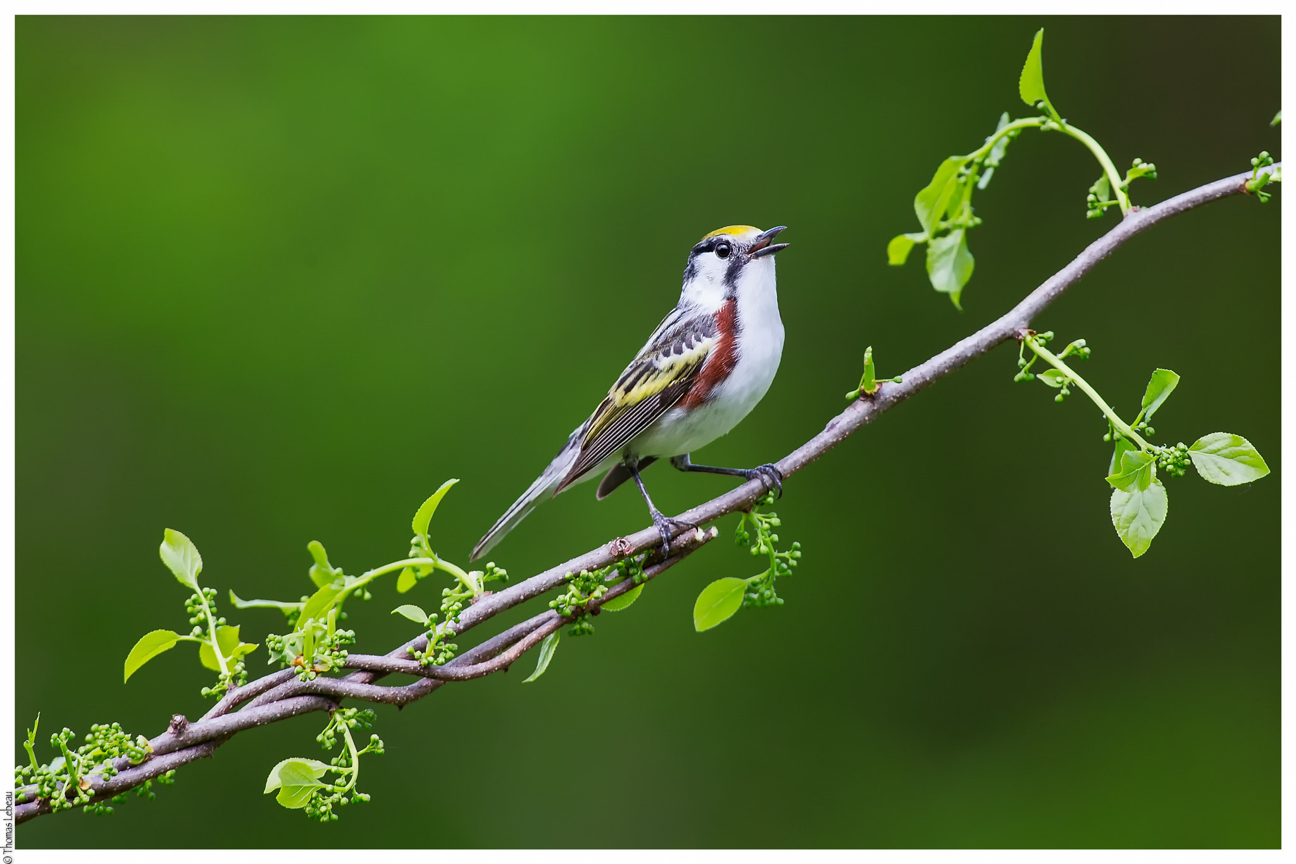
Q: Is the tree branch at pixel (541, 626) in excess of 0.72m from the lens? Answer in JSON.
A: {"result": false}
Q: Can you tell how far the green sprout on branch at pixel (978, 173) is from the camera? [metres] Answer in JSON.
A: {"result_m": 0.385}
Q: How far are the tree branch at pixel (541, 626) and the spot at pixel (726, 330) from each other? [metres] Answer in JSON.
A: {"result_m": 0.192}
